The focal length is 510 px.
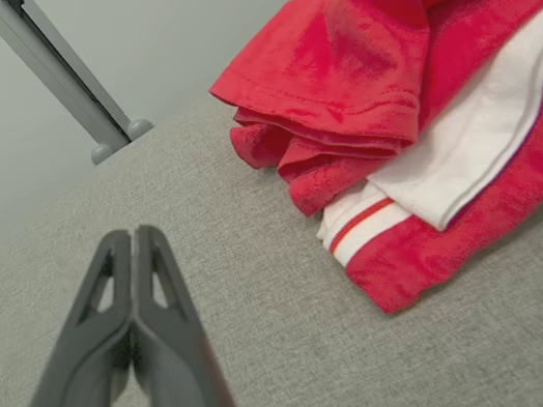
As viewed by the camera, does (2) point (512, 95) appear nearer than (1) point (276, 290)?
Yes

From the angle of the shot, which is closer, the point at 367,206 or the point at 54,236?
the point at 367,206

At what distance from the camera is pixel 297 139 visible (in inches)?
9.36

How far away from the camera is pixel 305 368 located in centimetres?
21.3

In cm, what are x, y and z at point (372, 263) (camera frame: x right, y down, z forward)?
(3.5, 2.1, 20.7)

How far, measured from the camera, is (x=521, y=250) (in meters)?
0.21

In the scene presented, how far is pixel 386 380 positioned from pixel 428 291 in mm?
37

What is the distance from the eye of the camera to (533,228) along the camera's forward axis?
0.692 feet

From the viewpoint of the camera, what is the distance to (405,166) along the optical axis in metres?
0.21

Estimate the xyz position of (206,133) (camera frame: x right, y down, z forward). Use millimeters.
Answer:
(-45, -50, 368)

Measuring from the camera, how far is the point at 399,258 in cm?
20.7

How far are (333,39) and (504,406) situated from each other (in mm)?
140

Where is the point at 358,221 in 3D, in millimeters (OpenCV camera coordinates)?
(32, 6, 215)

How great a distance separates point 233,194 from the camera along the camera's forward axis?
0.988 feet

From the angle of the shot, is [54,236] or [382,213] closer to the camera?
[382,213]

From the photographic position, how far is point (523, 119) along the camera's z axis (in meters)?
0.19

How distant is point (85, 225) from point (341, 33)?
0.24 meters

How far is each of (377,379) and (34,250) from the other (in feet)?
0.93

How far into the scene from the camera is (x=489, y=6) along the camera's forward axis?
19.8 centimetres

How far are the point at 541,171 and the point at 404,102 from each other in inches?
1.84

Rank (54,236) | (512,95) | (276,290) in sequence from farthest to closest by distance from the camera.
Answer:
(54,236), (276,290), (512,95)

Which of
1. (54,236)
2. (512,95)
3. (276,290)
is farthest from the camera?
(54,236)
